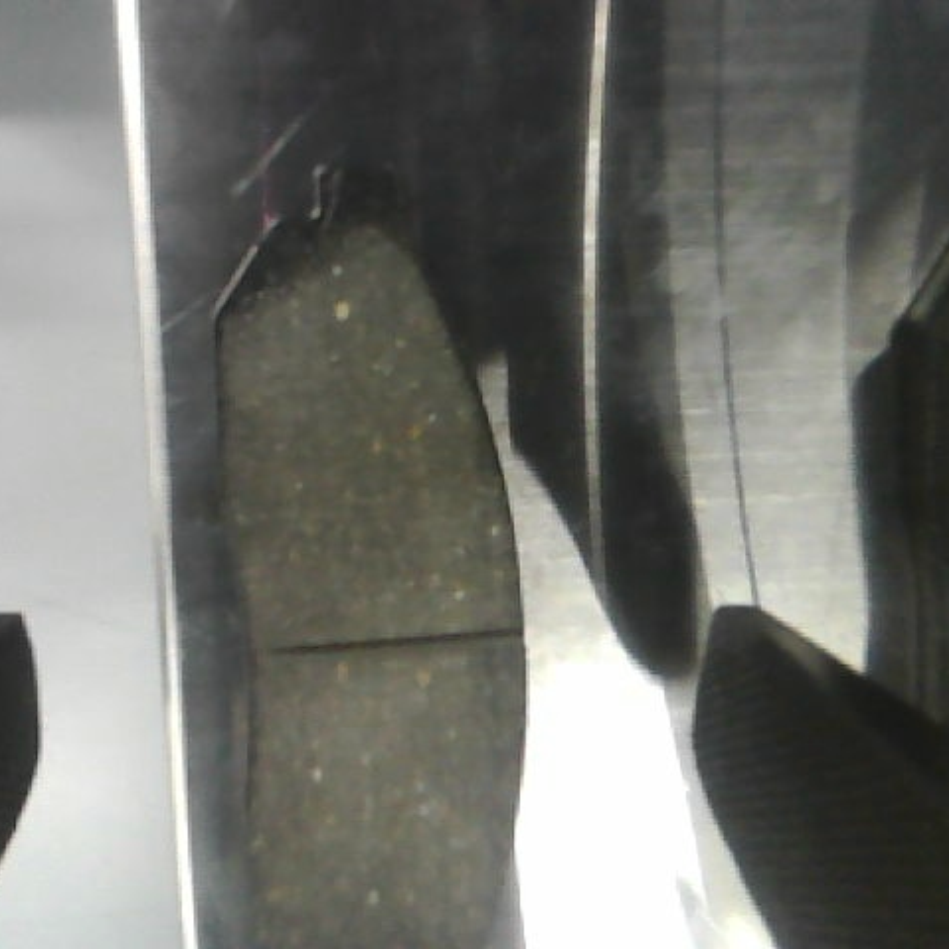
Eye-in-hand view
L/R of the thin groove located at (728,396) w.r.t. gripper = right
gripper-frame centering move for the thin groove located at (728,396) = right by 47 mm and up by 29 mm
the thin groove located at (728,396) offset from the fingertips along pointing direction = 19 mm
